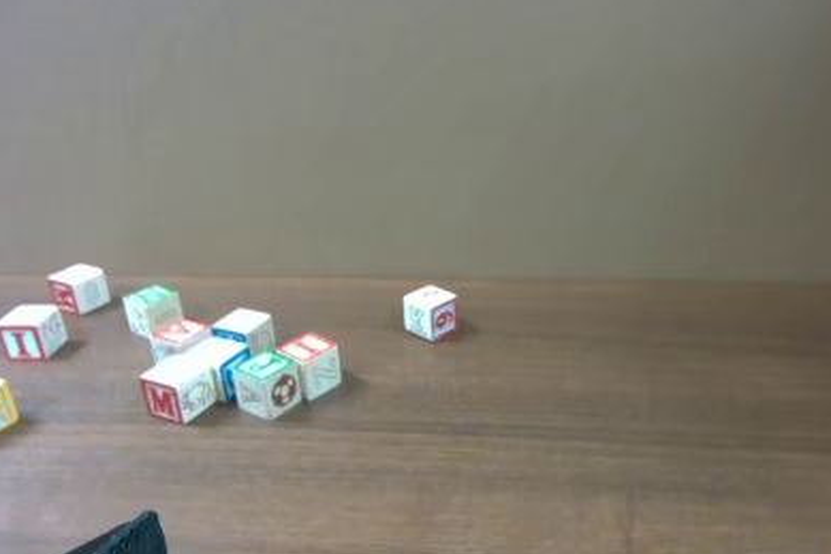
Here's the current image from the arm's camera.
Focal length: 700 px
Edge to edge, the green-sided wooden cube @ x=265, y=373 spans 3.9 cm.
